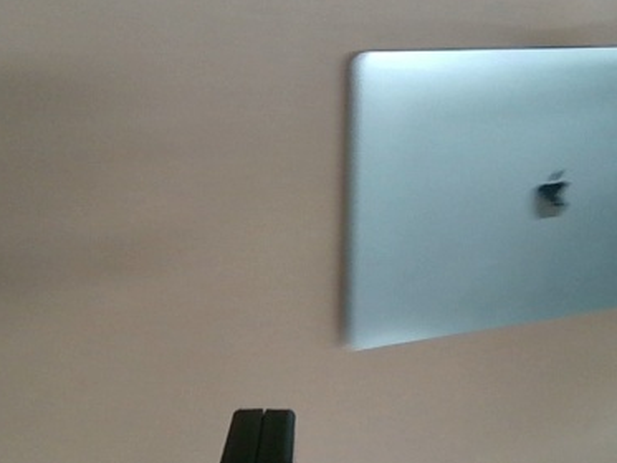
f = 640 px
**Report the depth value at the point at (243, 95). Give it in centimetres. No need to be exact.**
39 cm

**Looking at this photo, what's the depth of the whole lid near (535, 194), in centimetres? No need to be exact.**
47 cm

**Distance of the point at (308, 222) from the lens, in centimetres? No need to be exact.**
43 cm

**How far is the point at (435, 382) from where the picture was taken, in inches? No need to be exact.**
20 in

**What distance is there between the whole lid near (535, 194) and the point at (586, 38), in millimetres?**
116 mm

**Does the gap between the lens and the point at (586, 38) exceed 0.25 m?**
yes

